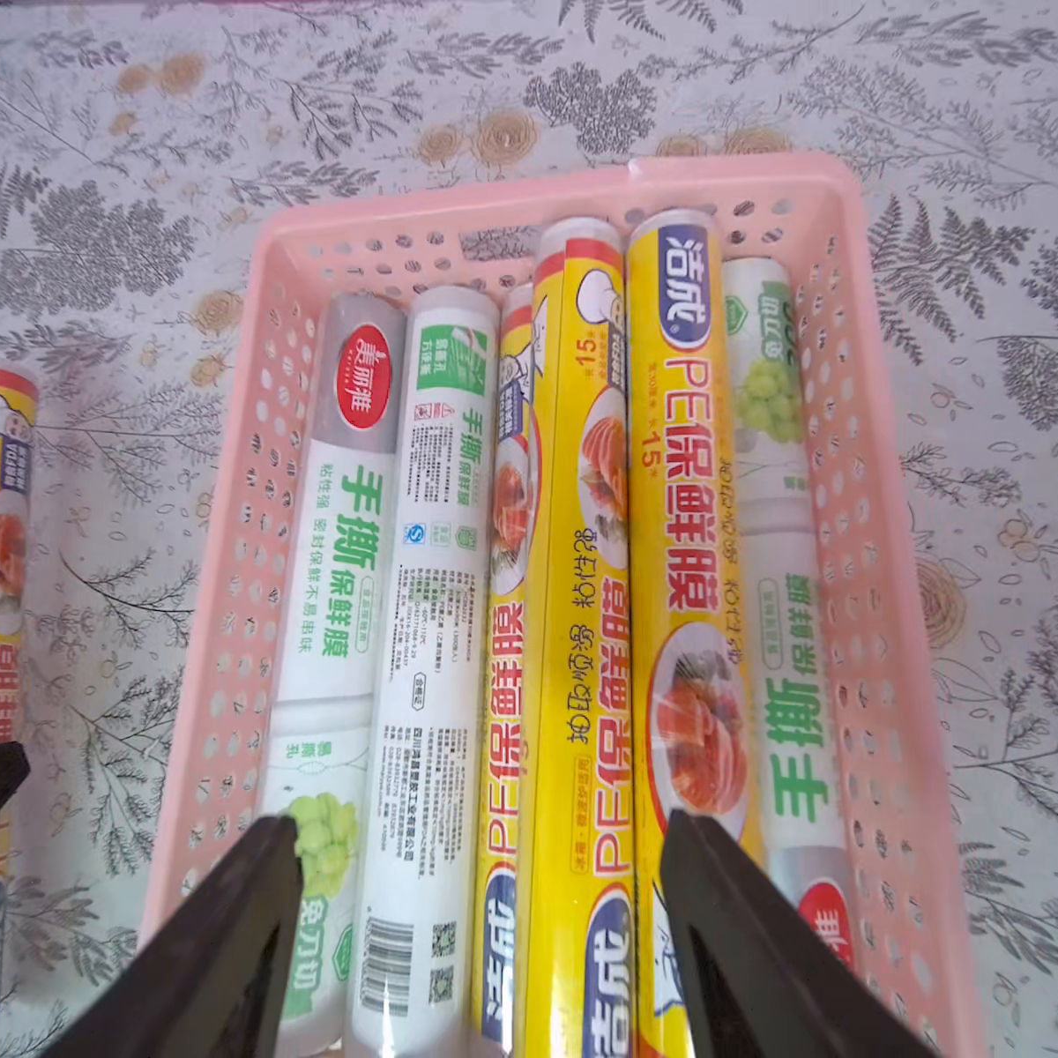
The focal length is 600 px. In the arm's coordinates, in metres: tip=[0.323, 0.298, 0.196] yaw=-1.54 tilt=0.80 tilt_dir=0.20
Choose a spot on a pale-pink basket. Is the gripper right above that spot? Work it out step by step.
Pale-pink basket: pixel (406, 244)
Where the gripper would land: (536, 795)
Offset right in the picture ≈ -0.055 m
Offset up in the picture ≈ 0.224 m
Picture right, in the arm's axes = (cos(yaw), sin(yaw)) = (cos(-1.54), sin(-1.54)) = (0.031, -1.000)
Picture up, in the arm's axes = (-sin(yaw), cos(yaw)) = (1.000, 0.031)
Move = offset right · picture right + offset up · picture up = -0.055 · (0.031, -1.000) + 0.224 · (1.000, 0.031) = (0.222, 0.062) m
New position = tip + move = (0.323, 0.298) + (0.222, 0.062) = (0.545, 0.360) m
Distance to move = √(0.222² + 0.062²) = 0.230 m
Lined up (within 0.02 m)? 0.230 ≥ 0.02, so no
